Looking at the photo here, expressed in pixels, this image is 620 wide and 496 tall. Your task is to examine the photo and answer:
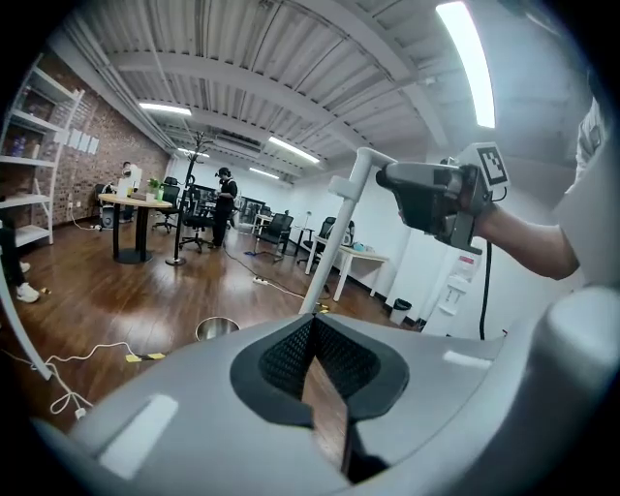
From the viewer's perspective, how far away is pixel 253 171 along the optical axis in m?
5.229

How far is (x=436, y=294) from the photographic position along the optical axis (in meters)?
1.598

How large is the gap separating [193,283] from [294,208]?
4914 mm

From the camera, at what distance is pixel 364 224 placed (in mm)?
2926

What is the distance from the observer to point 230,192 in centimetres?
247.4

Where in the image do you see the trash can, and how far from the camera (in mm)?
[218,329], 702 mm

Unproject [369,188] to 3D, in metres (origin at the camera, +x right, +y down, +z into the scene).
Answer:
(1.249, -1.167, 2.897)

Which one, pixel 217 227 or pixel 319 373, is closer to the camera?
pixel 319 373

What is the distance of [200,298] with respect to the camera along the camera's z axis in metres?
1.160

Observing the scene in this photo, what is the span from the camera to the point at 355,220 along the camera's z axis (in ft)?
10.377

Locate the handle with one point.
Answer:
(333, 242)

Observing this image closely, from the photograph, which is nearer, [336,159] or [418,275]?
[418,275]

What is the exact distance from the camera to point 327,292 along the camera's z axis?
2219 millimetres

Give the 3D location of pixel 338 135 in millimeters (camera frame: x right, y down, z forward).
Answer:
(518, -2033, 2366)

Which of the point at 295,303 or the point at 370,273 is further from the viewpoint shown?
the point at 370,273

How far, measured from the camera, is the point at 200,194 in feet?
15.409

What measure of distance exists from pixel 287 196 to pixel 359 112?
4.499 metres

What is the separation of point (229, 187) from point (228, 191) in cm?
7.9

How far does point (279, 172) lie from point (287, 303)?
5438 millimetres
